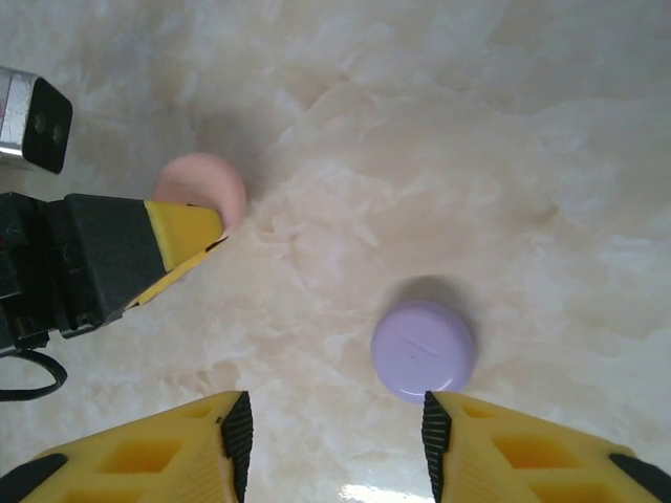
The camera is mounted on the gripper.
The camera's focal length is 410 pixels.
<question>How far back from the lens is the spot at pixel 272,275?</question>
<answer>255 millimeters.</answer>
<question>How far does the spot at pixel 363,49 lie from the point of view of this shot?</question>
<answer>223 millimeters.</answer>
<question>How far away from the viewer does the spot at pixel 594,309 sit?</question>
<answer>171 millimeters.</answer>
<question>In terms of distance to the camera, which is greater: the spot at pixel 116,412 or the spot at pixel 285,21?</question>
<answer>The spot at pixel 116,412.</answer>
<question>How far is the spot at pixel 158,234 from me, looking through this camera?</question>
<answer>193 millimeters.</answer>
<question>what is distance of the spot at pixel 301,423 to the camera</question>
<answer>244 millimeters.</answer>
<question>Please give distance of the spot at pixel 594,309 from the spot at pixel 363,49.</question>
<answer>172 millimeters.</answer>
